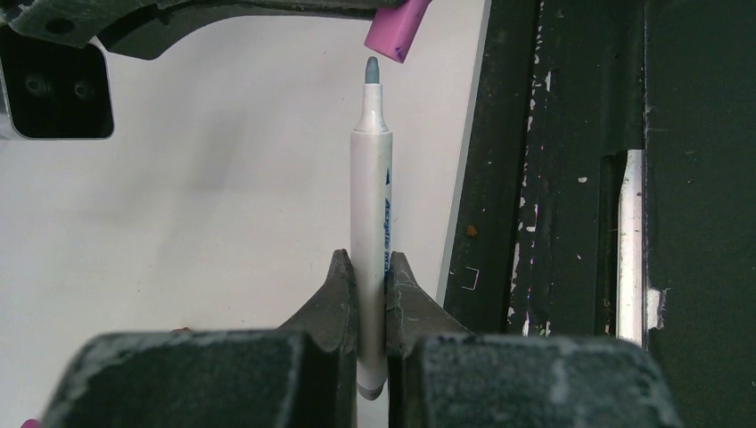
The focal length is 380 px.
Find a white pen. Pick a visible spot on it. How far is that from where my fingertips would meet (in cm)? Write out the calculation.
Where the fingertips would meet: pixel (376, 261), depth ≈ 14.9 cm
White pen: pixel (371, 134), depth ≈ 10.7 cm
Forward = object depth - fingertip depth = 10.7 - 14.9 = -4.2 cm
Right of the fingertips ≈ -0.1 cm
Down from the fingertips ≈ -4.1 cm
Total distance = sqrt(forward^2 + right^2 + down^2) = sqrt((-4.2)^2 + (-0.1)^2 + (-4.1)^2) = 5.9 cm
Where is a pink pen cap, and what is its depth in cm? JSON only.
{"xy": [395, 26], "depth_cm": 10.2}
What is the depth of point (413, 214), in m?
0.247
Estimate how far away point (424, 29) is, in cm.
30.5
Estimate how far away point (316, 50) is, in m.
0.350
